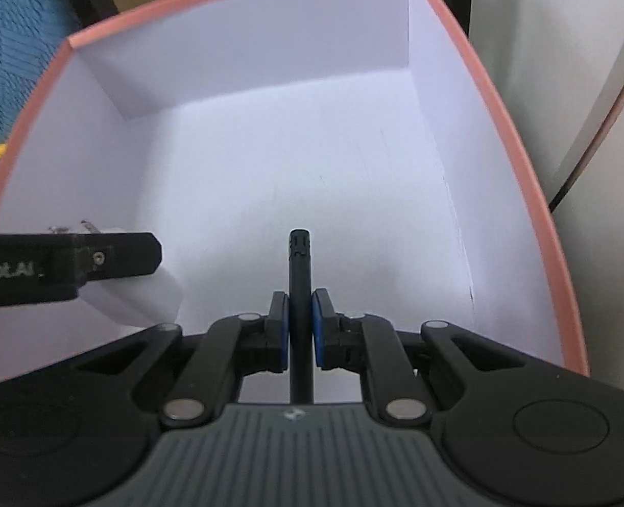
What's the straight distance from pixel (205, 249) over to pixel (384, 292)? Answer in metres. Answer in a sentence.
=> As the crow flies, pixel (205, 249) to pixel (384, 292) is 0.131 m.
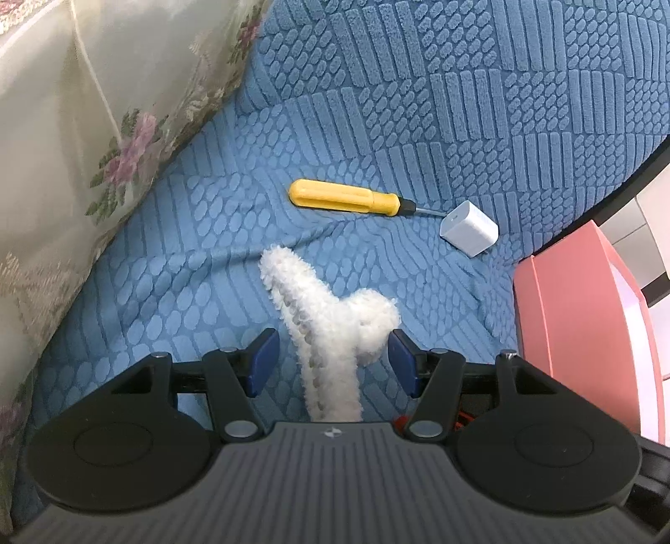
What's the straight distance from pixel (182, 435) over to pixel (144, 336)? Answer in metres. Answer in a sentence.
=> As the crow flies, pixel (182, 435) to pixel (144, 336) is 0.109 m.
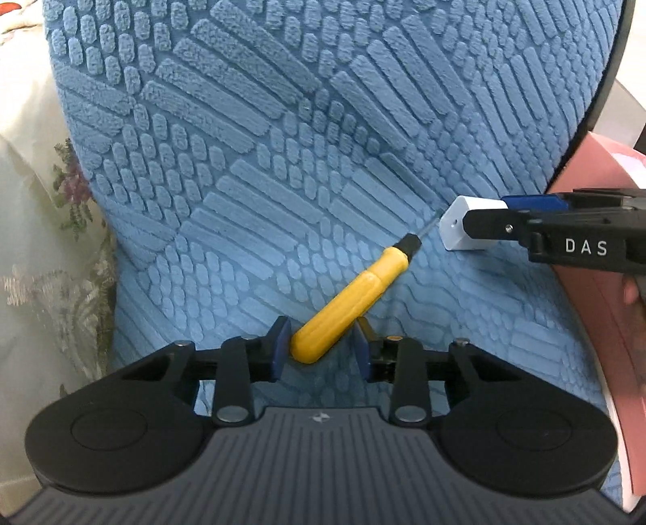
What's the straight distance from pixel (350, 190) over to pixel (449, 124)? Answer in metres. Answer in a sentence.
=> As the crow flies, pixel (350, 190) to pixel (449, 124) is 0.077 m.
